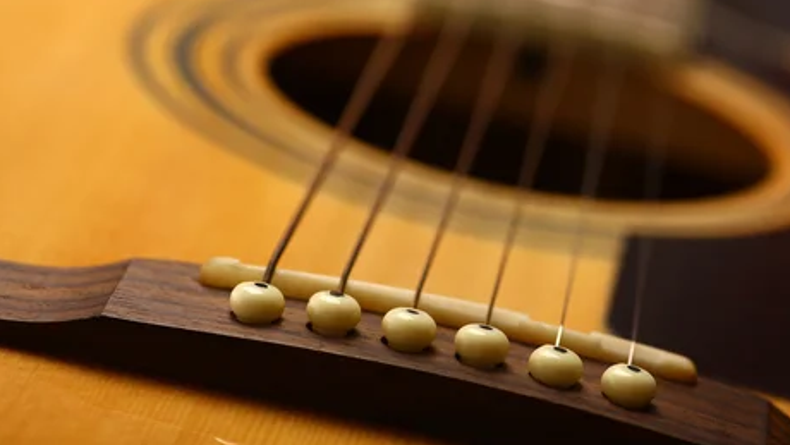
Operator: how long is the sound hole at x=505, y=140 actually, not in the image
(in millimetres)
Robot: 100
